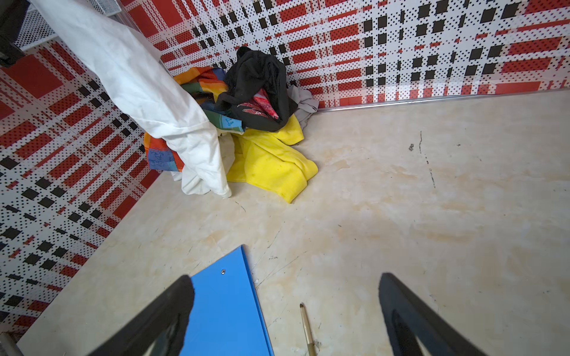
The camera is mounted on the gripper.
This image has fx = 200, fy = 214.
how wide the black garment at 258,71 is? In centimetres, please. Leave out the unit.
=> 18.6
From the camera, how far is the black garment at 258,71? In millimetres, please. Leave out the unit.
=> 462
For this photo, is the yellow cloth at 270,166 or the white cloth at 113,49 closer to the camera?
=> white cloth
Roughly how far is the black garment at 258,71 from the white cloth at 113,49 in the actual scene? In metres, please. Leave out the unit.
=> 0.258
